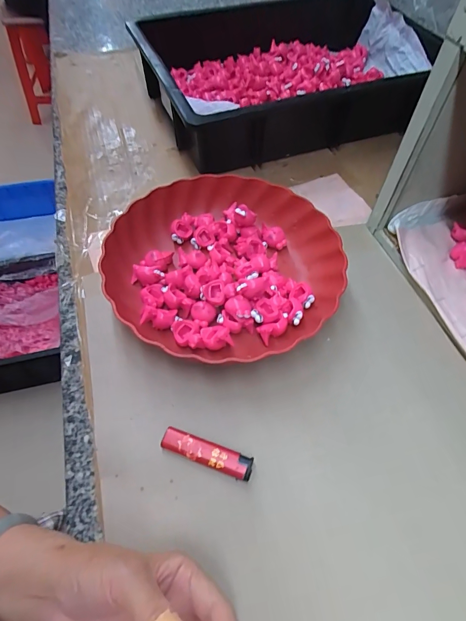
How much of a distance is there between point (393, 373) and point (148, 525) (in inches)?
10.35

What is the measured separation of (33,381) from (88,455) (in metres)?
0.922

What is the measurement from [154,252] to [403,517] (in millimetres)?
340

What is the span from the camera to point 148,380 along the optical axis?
0.359 m

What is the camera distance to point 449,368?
14.88 inches

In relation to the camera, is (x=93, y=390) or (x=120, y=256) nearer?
(x=93, y=390)

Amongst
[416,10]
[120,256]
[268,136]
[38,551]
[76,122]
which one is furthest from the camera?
[416,10]

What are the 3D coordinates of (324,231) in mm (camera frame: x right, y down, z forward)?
(102, -89, 424)

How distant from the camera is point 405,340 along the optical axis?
393mm

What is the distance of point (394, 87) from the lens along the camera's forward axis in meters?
0.530

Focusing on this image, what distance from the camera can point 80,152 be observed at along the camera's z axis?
58.6cm

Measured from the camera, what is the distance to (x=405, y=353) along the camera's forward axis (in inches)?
15.24

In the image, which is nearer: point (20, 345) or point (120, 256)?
point (120, 256)

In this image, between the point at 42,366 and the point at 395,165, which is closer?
the point at 395,165

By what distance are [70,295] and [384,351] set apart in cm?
34.3

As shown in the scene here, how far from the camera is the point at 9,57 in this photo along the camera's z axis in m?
1.815

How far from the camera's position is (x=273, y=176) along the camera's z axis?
1.795ft

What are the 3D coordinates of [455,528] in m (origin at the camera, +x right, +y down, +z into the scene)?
(0.179, 0.176, 0.307)

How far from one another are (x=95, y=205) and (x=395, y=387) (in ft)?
1.390

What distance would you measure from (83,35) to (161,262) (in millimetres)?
751

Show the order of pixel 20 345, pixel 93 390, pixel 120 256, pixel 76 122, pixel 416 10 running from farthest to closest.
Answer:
1. pixel 20 345
2. pixel 416 10
3. pixel 76 122
4. pixel 120 256
5. pixel 93 390

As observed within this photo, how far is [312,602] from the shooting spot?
26.8 cm

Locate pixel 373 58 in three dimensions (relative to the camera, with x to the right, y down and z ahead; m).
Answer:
(0.275, -0.495, 0.747)
